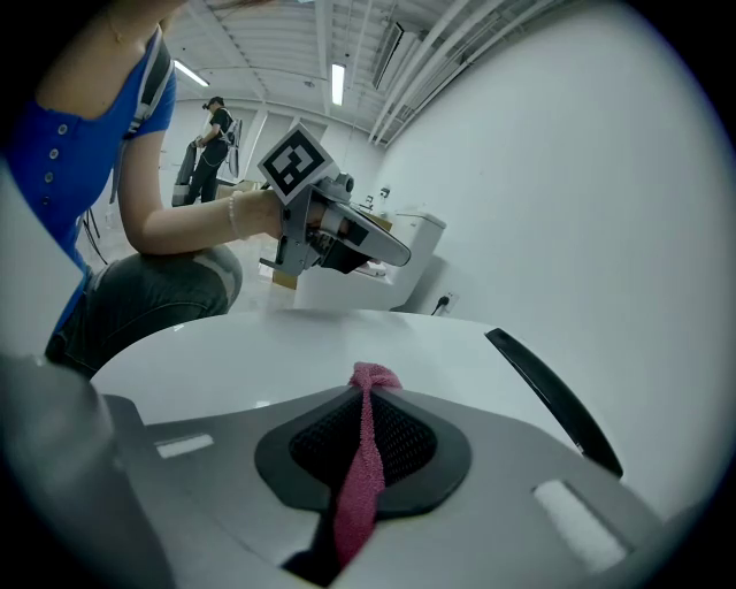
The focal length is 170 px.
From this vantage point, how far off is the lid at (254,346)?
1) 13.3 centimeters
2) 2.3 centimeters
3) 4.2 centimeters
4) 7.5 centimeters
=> 1
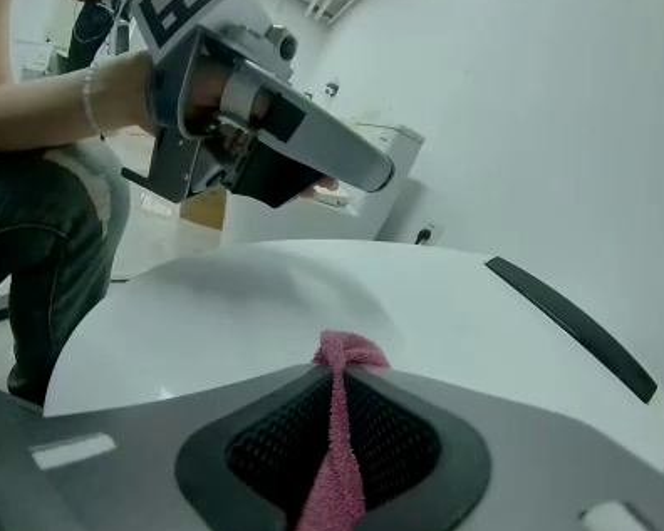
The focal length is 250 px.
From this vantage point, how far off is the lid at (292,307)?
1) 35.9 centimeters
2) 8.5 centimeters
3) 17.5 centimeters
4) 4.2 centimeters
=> 3
